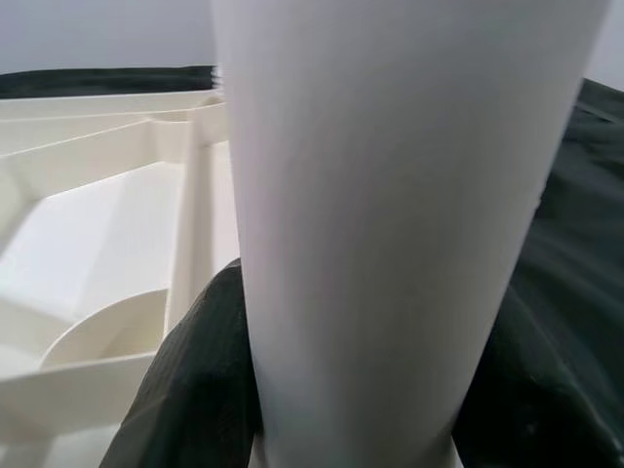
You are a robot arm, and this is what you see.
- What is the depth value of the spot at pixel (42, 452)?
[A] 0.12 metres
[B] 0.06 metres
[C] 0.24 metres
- A
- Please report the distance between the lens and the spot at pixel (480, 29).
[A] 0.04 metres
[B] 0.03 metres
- A
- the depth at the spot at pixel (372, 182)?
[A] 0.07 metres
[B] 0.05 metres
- B
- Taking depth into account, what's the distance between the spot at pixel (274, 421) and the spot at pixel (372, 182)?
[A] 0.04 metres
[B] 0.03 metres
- A
